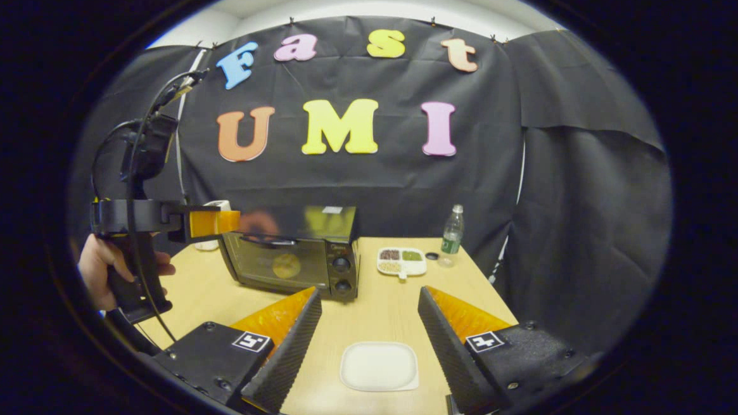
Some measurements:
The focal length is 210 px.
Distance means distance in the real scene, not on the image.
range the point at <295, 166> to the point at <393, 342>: 0.872 meters.
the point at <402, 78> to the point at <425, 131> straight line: 0.344 meters.
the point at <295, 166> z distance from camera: 0.893 meters.
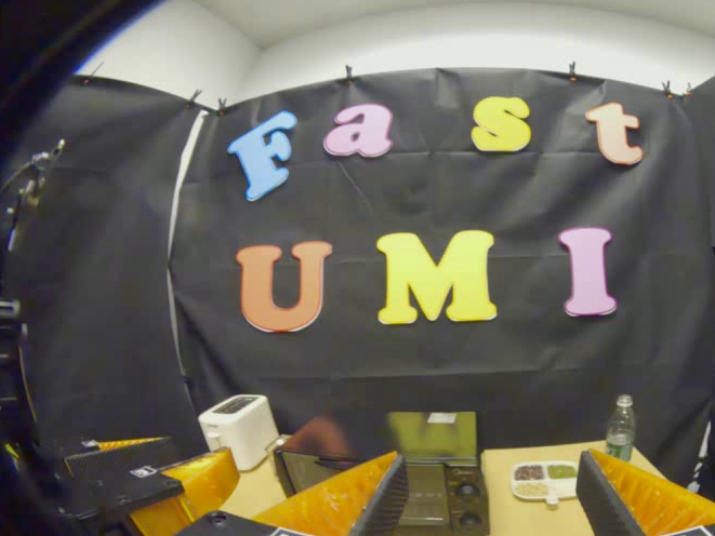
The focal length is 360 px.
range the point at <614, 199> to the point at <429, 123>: 0.689 meters.
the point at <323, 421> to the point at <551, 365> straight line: 0.664 meters.
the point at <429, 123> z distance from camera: 1.103 meters.
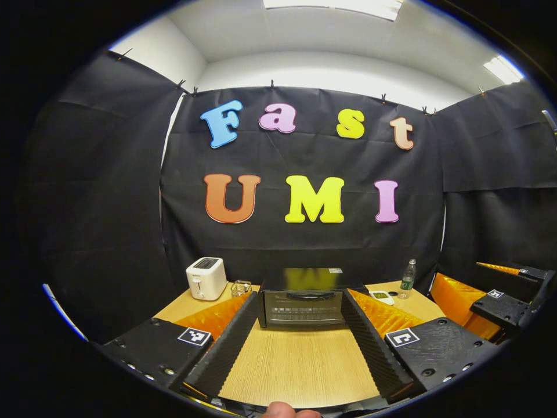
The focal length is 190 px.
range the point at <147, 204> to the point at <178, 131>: 0.504 meters.
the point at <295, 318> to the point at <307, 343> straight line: 0.097 meters.
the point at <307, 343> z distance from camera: 0.382 meters.
